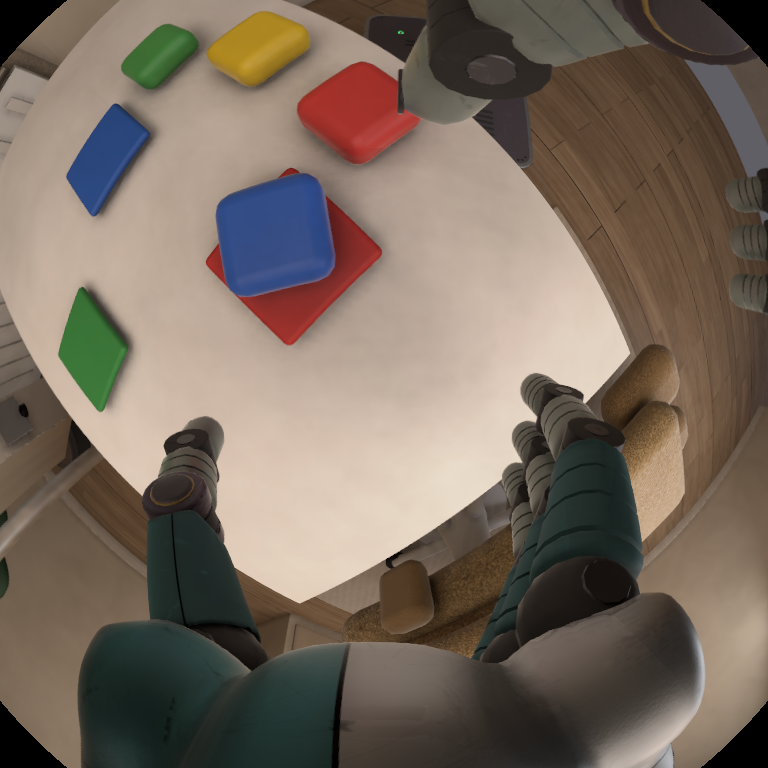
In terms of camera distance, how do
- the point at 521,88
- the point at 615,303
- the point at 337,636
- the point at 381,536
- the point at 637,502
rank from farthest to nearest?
the point at 337,636
the point at 615,303
the point at 637,502
the point at 381,536
the point at 521,88

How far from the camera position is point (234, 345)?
0.963ft

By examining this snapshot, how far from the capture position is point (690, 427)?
138.5cm

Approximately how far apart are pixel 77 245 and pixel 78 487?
7.793 feet

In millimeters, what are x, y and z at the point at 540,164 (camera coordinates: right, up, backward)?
(645, 904, -884)

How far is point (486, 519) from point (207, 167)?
5.032ft

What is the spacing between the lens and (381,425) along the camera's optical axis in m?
0.331

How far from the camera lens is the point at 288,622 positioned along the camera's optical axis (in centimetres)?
162.3

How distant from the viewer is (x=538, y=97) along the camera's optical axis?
0.762 m

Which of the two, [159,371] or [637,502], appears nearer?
[159,371]

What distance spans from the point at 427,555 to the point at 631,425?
111.7 cm

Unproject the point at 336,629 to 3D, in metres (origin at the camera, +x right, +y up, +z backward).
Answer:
(-0.379, -1.959, -1.813)

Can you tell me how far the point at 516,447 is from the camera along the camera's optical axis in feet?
0.636

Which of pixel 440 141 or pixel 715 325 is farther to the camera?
pixel 715 325

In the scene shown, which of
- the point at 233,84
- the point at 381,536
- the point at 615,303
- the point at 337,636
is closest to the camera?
the point at 233,84

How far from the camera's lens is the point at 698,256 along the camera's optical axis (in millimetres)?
988

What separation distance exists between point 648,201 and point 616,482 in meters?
1.822

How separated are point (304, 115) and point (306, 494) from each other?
0.421m

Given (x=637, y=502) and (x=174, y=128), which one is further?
(x=637, y=502)

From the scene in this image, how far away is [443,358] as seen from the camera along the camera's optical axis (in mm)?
309

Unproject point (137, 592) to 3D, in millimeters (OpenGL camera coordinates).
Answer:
(-1904, -1610, -1347)

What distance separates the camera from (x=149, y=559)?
0.073 meters

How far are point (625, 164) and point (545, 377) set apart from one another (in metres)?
1.676
